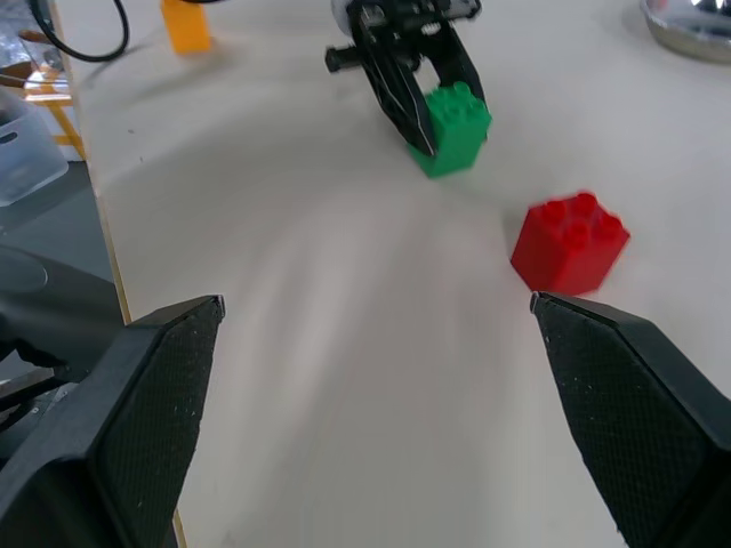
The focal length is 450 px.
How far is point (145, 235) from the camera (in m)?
0.243
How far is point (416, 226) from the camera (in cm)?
24.5
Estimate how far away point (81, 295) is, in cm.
40.3
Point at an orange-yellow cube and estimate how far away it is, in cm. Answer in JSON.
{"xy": [186, 24], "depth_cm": 36.2}
